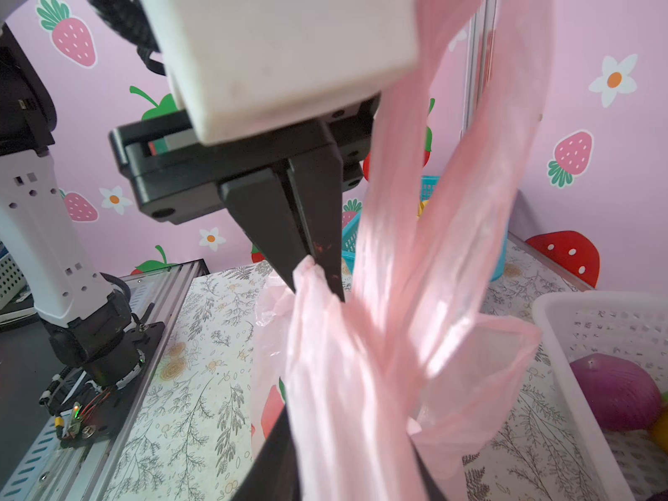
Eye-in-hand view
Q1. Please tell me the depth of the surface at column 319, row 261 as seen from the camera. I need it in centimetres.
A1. 10.9 centimetres.

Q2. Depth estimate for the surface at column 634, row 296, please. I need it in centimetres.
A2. 30.0 centimetres.

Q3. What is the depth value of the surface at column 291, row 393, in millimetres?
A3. 77 millimetres.

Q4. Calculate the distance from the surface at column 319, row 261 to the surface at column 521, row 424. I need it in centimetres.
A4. 35.0 centimetres.

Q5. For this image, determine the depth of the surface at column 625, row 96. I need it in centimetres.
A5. 38.2 centimetres.

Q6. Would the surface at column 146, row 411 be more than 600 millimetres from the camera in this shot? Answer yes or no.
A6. No.

